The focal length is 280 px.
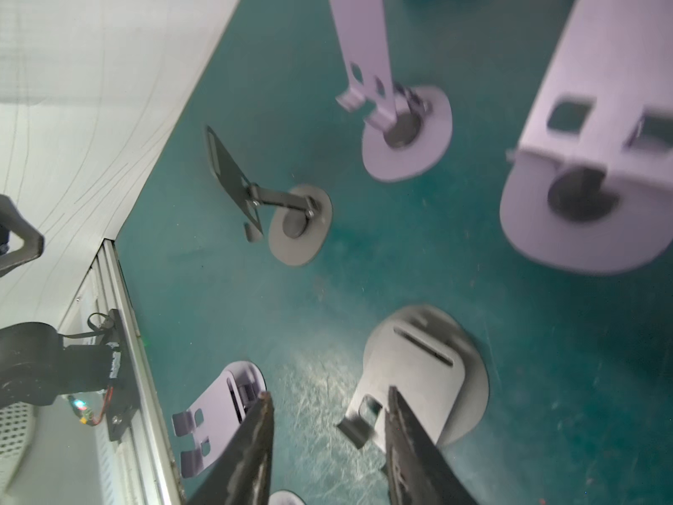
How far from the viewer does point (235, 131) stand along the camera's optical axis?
42.5cm

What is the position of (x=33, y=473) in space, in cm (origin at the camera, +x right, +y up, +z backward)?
(-57.7, -39.1, -52.2)

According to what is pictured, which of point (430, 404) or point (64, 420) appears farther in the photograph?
point (64, 420)

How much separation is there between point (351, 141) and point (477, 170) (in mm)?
128

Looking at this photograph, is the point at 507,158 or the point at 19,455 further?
the point at 19,455

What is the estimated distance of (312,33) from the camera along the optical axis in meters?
0.379

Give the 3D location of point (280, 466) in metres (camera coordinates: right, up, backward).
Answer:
(-0.049, -0.173, -0.248)

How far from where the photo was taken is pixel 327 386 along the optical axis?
0.793ft

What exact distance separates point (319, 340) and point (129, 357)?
0.351 metres

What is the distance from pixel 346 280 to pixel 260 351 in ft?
0.387

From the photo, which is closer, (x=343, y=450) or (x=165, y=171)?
(x=343, y=450)

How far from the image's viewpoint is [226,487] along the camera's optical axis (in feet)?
0.203

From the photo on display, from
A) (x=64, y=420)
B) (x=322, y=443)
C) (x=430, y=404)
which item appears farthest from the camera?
(x=64, y=420)

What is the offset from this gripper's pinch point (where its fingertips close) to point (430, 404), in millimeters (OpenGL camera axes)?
(62, -40, -86)

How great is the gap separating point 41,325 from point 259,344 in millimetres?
314

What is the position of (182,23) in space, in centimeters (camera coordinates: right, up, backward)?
(-28.7, 39.7, -50.5)

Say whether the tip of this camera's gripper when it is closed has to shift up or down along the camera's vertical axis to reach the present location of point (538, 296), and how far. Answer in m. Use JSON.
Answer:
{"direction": "up", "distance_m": 0.024}

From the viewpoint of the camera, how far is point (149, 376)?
39.4 cm

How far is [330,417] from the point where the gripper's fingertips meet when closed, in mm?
158

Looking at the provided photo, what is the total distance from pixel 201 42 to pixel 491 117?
1.878ft

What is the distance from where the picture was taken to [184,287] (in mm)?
396

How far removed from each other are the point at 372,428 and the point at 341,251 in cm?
13.5

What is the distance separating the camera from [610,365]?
158 millimetres

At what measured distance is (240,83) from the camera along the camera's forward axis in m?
0.454

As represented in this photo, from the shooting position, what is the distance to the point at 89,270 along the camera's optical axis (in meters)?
0.611

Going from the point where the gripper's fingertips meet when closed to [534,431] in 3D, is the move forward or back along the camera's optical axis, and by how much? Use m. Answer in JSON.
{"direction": "forward", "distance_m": 0.071}

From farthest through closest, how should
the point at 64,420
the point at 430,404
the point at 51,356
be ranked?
the point at 64,420, the point at 51,356, the point at 430,404
